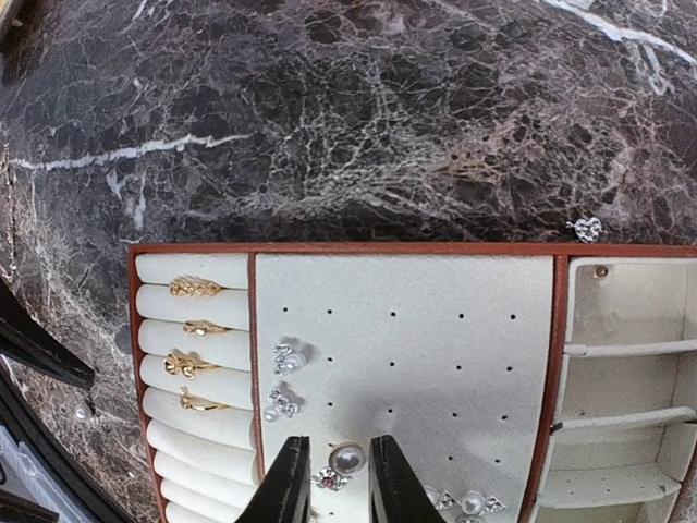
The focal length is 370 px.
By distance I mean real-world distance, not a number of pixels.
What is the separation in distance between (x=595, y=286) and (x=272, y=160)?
123 mm

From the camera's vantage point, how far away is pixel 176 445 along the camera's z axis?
130 millimetres

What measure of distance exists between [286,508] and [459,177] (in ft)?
0.347

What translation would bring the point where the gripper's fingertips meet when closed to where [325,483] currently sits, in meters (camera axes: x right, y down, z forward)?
(-0.005, 0.020, 0.014)

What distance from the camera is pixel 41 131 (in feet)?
0.665

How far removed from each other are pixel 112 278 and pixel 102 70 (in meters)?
0.129

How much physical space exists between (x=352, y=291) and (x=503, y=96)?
8.3 centimetres

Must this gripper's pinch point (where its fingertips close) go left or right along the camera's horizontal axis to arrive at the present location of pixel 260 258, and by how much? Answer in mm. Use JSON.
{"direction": "left", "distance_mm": 25}

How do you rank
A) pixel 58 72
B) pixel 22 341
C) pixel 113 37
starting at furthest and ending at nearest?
pixel 58 72, pixel 113 37, pixel 22 341

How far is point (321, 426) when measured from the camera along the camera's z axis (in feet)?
0.357

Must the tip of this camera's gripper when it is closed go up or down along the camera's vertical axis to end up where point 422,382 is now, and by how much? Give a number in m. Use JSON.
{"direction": "up", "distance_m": 0.018}

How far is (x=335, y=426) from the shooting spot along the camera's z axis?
0.107 m

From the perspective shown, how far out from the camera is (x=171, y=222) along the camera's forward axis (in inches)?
6.13

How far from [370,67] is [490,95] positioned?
45 mm

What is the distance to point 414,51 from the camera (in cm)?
11.9

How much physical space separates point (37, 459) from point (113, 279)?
22.8 centimetres

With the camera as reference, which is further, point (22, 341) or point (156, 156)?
point (156, 156)

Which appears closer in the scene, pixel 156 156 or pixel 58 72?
pixel 156 156

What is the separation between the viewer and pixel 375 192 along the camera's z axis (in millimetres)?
126

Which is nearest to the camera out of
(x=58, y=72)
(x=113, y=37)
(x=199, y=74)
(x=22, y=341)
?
(x=22, y=341)

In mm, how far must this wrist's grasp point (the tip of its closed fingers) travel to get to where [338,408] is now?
16

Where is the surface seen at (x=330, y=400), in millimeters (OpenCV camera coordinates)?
(-2, 42, 108)

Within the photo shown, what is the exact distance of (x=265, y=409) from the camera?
113 mm

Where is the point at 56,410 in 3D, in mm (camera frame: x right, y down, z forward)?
(-205, 107, 203)

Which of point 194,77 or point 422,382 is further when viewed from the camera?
point 194,77

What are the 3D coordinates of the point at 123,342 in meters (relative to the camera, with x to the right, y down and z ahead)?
(-0.112, 0.042, 0.170)

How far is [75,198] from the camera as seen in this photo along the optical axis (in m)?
0.183
